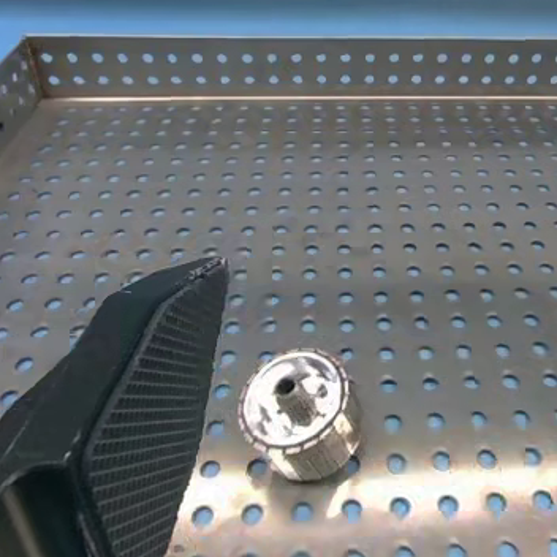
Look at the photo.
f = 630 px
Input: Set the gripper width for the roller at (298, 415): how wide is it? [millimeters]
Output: 34 millimeters
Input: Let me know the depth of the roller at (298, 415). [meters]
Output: 0.190 meters
